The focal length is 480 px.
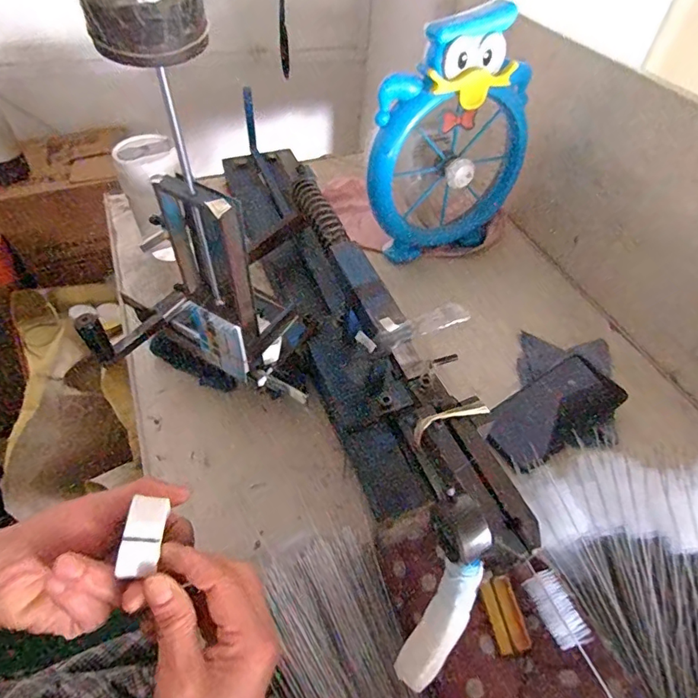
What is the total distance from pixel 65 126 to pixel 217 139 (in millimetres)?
339

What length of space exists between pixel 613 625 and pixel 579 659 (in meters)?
0.046

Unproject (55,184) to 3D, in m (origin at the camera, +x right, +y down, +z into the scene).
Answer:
(-0.598, -0.336, 0.972)

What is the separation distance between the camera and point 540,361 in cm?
58.3

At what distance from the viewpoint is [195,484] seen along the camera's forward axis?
476 millimetres

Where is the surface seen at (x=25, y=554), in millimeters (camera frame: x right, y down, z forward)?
(-192, 122, 287)

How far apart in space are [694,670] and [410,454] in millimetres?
255

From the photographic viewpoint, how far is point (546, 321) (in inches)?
24.77

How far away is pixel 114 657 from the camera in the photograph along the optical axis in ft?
1.355

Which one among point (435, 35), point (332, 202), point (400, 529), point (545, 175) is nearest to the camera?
point (400, 529)

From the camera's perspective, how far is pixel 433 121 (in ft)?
2.115

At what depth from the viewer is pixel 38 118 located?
3.468 feet

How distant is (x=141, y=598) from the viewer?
0.271m

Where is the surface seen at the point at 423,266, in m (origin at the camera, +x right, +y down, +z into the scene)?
(0.110, -0.122, 0.698)

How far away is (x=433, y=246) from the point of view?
0.717 meters

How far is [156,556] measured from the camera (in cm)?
27.8

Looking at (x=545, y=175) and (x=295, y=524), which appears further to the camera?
(x=545, y=175)

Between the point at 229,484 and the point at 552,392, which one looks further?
the point at 552,392

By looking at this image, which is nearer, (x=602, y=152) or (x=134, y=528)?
(x=134, y=528)

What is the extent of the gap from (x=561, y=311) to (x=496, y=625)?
1.405 feet

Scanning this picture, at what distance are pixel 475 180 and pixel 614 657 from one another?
25.02 inches

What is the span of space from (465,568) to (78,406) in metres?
0.541

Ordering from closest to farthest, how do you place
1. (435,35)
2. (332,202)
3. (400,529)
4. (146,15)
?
1. (146,15)
2. (400,529)
3. (435,35)
4. (332,202)
